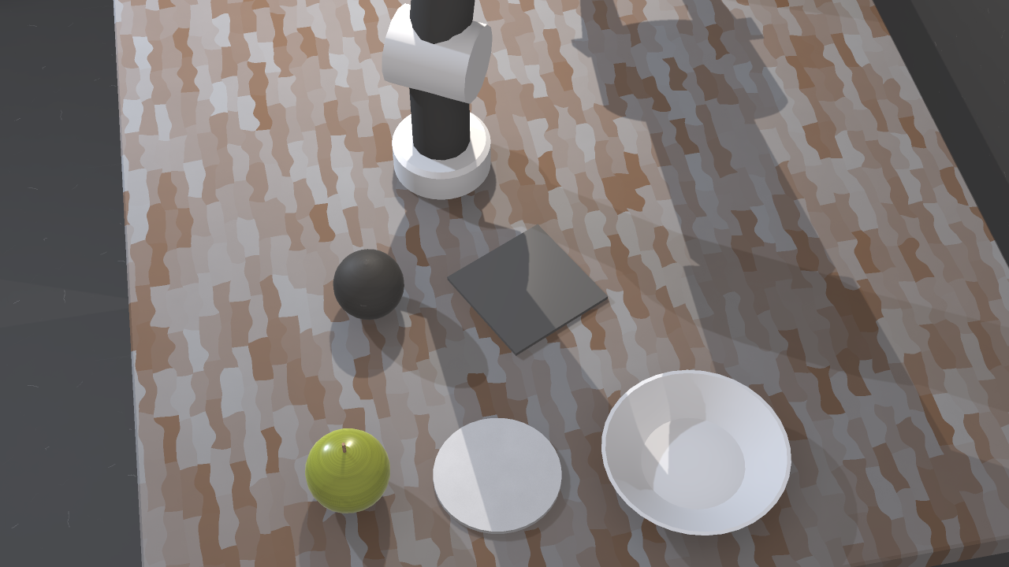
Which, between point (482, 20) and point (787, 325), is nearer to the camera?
point (787, 325)

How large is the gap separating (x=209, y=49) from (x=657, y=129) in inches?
16.80

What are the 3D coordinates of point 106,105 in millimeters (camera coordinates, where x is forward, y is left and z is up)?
(2260, 631, 282)

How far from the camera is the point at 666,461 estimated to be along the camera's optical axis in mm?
1076

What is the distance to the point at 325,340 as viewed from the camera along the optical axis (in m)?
1.14

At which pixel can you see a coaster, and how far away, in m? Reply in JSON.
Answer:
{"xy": [497, 476], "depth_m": 1.067}

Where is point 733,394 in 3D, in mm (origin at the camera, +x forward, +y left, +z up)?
(1093, -176, -85)

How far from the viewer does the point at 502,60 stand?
133.2cm

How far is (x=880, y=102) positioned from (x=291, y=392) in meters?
0.60

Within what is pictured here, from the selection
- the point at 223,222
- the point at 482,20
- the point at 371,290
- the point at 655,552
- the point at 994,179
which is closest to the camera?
the point at 655,552

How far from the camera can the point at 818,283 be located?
3.875 ft

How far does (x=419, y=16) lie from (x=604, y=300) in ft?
0.89

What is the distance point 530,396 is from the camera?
1.11 meters

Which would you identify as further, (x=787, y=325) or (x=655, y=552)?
(x=787, y=325)

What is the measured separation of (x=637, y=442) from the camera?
3.549 feet

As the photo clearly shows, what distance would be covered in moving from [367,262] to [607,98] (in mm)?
313

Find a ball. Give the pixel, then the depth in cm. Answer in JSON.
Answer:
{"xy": [368, 284], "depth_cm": 111.4}

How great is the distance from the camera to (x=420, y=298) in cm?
116.9

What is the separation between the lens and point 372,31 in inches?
53.32
